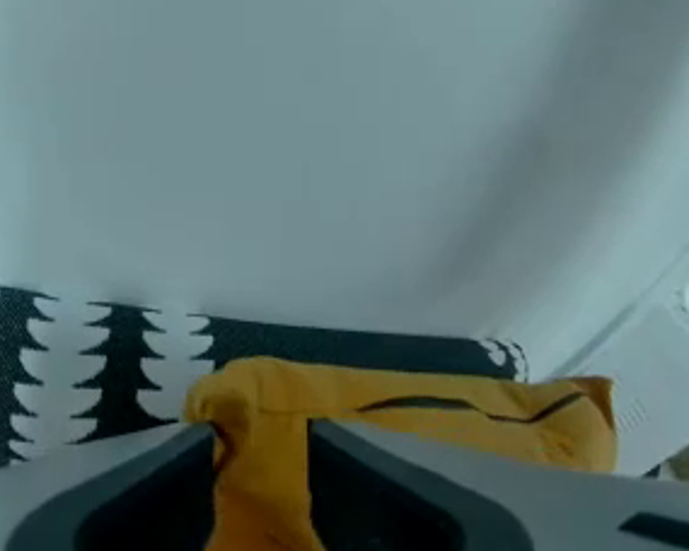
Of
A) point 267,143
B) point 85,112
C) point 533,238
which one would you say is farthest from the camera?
point 533,238

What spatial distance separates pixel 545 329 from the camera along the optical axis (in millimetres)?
592

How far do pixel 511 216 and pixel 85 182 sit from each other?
0.315 m

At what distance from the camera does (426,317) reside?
370 millimetres

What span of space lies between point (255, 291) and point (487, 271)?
23.1 cm

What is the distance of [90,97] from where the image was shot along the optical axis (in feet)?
0.381

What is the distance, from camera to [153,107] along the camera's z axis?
132 millimetres

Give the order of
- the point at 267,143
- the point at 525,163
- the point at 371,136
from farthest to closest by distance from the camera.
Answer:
the point at 525,163, the point at 371,136, the point at 267,143

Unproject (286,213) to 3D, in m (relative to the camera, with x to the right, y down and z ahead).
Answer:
(-0.033, -0.036, 0.207)

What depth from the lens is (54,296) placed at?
6.72 inches

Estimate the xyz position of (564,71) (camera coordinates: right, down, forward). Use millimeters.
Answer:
(157, -134, 220)

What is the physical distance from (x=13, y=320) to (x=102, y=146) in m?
0.112

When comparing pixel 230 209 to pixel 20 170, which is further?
pixel 230 209

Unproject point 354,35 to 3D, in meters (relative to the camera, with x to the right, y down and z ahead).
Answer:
(0.009, -0.110, 0.149)

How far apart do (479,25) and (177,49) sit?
15.7cm

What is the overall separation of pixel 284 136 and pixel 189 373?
15.3 centimetres

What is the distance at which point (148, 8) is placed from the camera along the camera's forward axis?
104mm

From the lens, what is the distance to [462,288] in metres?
0.361

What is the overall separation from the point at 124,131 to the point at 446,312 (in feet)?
1.097

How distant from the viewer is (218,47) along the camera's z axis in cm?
12.8

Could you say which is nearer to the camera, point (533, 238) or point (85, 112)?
point (85, 112)

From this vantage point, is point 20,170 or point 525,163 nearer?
point 20,170

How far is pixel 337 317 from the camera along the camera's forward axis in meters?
0.304
